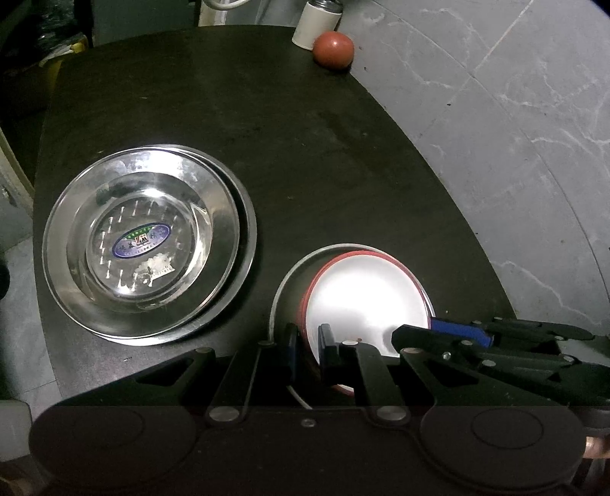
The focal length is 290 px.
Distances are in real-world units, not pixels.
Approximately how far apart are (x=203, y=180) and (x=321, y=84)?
0.920 ft

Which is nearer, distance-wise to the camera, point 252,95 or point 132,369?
point 132,369

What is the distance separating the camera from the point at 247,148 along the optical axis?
0.915 ft

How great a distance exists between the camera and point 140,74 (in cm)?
27.7

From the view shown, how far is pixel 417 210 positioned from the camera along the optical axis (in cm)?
32.5

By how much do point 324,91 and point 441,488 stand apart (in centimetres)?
44.5

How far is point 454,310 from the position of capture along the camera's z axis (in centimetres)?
28.4

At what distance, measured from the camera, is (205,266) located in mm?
199

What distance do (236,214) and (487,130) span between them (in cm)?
31.8

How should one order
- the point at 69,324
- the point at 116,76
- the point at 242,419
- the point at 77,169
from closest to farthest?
1. the point at 242,419
2. the point at 69,324
3. the point at 77,169
4. the point at 116,76

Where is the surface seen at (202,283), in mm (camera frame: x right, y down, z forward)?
(-76, 15, 189)

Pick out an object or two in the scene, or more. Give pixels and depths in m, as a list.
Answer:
- white red-rimmed enamel bowl (366, 298): 0.186 m

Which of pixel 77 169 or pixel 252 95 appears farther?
pixel 252 95

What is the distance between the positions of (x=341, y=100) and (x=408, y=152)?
0.409 ft

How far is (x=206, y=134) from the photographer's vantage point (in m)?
0.269

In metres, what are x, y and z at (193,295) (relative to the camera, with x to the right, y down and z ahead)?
(-0.079, 0.023, 0.182)

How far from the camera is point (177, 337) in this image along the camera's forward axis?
16.5 centimetres

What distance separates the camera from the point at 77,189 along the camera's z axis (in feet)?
0.555
